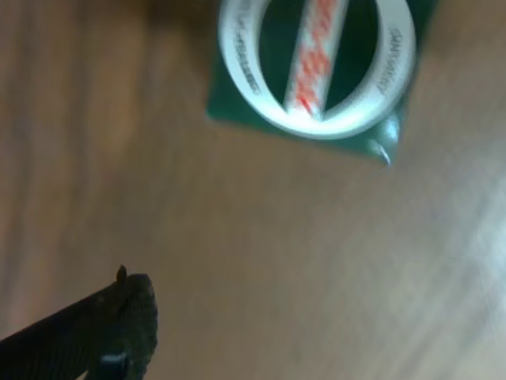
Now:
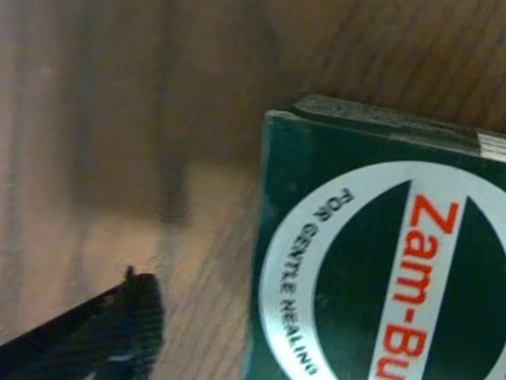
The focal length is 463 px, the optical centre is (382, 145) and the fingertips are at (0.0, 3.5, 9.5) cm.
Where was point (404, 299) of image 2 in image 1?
[316, 34]
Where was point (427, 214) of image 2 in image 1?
out of view
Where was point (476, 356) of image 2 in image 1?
[357, 65]
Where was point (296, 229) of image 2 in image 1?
out of view
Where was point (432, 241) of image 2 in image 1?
out of view
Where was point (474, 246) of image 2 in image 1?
[358, 0]
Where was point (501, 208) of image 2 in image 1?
out of view
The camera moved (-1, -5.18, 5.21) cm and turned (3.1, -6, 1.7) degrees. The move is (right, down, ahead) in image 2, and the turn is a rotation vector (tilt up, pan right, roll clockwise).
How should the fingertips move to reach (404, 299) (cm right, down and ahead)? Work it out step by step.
In image 1: (316, 34)
Lens distortion: small
Without the rotation = (316, 34) rotated by (-3.1, 6, -1.7) degrees = (363, 62)
Parallax in y = 62 - 299 = -237 px
Pixels from centre = 62 - 145 = -83 px
Depth = (focal length * move down - pixels from centre * move ahead) / parallax = (463 * (-5.18) - (-83) * 5.21) / (-237) = (-2398.34 - (-432.43)) / (-237) = -1965.91 / (-237) = 8.3 cm
Right of the camera = (x - centre x) * depth / focal length = (404 - 382) * 8.3 / 463 = 0.4 cm
Down from the camera = (y - centre y) * depth / focal length = (299 - 145) * 8.3 / 463 = 2.8 cm
From the fingertips = (right, down, depth) - fingertips = (0.4, 2.8, 8.3) - (0.0, 3.5, 9.5) = (0.4, -0.7, -1.2) cm
Between the fingers? maybe
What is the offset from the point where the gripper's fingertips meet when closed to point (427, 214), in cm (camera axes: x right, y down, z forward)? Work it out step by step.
In image 1: out of view, so can't triangulate
Depth by eye ~ 7.9 cm
Right of the camera = (x - centre x) * depth / focal length = (427 - 382) * 7.9 / 463 = 0.8 cm
Down from the camera = (y - centre y) * depth / focal length = (214 - 145) * 7.9 / 463 = 1.2 cm
From the fingertips = (right, down, depth) - fingertips = (0.8, 1.2, 7.9) - (0.0, 3.5, 9.5) = (0.8, -2.3, -1.6) cm
Between the fingers? no
